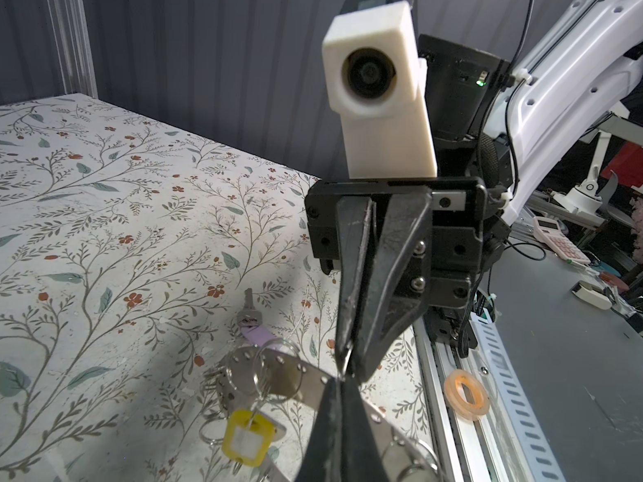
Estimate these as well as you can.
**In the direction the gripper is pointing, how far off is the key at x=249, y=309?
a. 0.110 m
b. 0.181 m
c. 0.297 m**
b

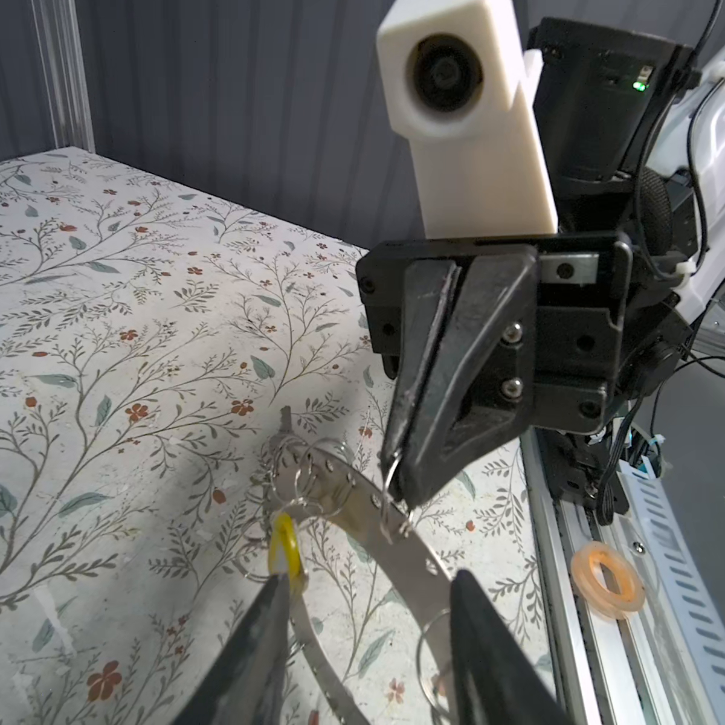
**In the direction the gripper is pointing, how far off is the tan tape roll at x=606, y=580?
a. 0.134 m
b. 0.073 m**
a

